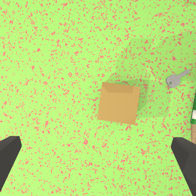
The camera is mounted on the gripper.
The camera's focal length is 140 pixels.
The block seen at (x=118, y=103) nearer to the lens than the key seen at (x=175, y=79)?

Yes.

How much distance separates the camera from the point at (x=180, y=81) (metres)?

0.212 m.

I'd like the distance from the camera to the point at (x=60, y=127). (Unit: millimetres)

222 mm.

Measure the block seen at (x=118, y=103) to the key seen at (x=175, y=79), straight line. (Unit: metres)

0.106 m.

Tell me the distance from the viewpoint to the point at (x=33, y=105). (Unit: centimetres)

22.3 cm.

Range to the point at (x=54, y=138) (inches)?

8.8 in.

